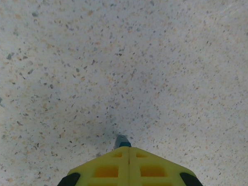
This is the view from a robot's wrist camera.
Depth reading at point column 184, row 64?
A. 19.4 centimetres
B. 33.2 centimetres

A

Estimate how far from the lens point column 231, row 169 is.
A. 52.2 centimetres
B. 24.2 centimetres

B

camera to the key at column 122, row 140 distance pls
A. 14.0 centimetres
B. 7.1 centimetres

A

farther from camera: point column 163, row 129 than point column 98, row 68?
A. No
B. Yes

B

